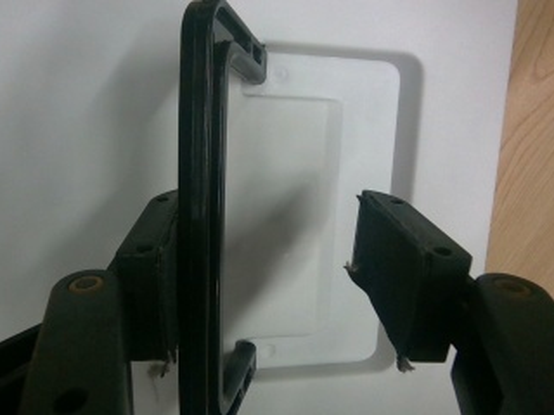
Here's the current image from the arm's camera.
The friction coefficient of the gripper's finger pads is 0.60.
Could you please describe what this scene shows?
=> Two dark gripper fingers reach in from the bottom of the view, on either side of a black, bracket-shaped piece. Beyond them, a flat white rectangular object with rounded corners rests on a white surface. A strip of light wood grain is visible along the right edge.
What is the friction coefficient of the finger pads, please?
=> 0.60
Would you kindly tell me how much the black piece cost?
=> I'm sorry, but the photo doesn't show how much it cost.
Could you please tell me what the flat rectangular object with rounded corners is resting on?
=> A white surface
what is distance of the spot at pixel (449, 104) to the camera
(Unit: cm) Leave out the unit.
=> 14.1
